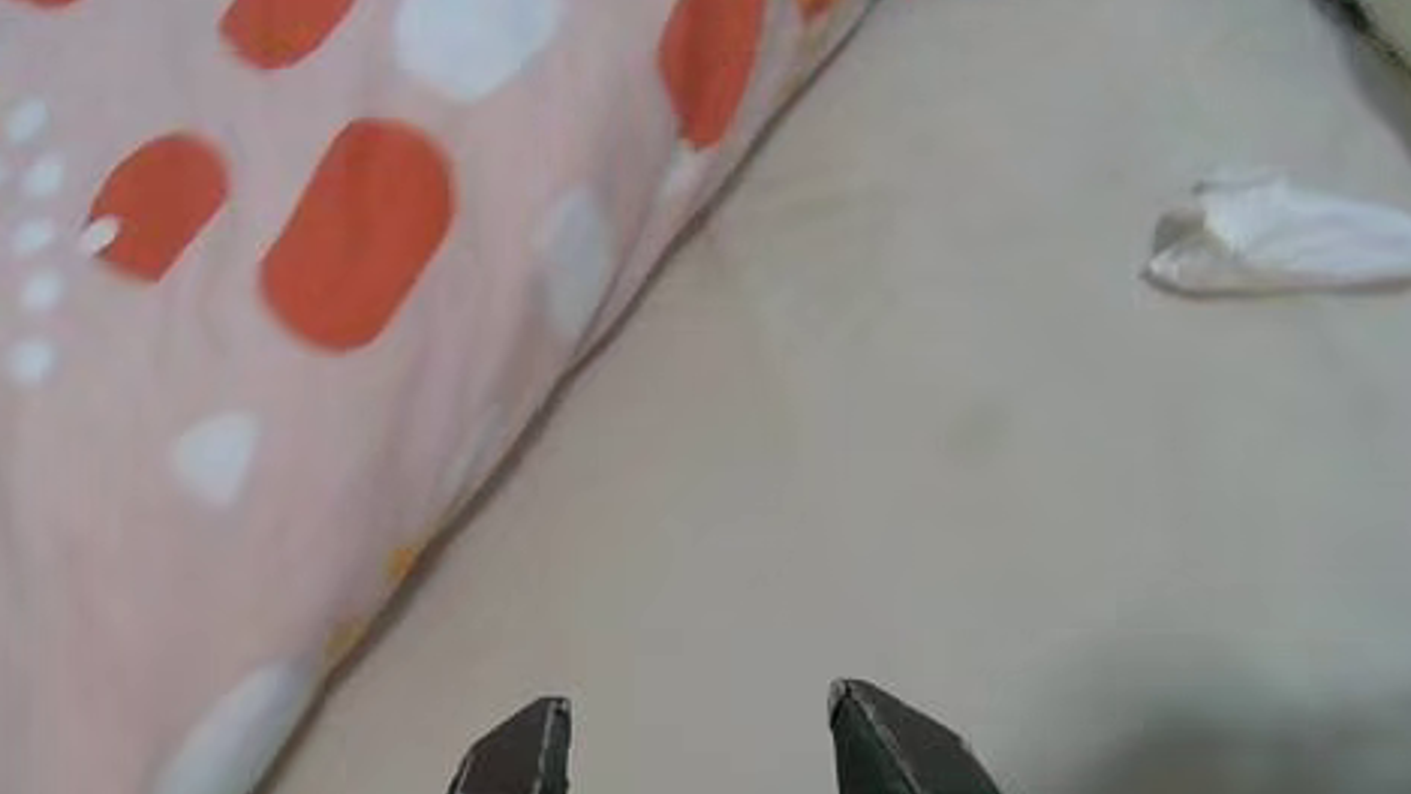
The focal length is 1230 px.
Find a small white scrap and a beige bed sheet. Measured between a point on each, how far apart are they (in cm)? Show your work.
Small white scrap: pixel (1250, 233), depth ≈ 41.1 cm
Beige bed sheet: pixel (895, 437), depth ≈ 41.6 cm
Offset across the image ≈ 13.7 cm
Depth offset = 41.6 − 41.1 = 0.5 cm
Distance = √(offset across the image² + depth offset²) = √(13.7² + 0.5²) = 13.7 cm
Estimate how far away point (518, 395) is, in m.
0.383
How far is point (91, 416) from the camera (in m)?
0.333
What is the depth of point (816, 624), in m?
0.391
